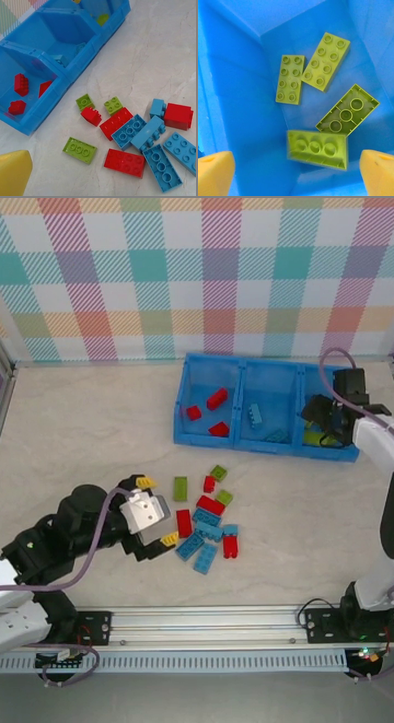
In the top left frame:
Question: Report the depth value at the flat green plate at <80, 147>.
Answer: About 12.5 inches.

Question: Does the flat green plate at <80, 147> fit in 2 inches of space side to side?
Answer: Yes.

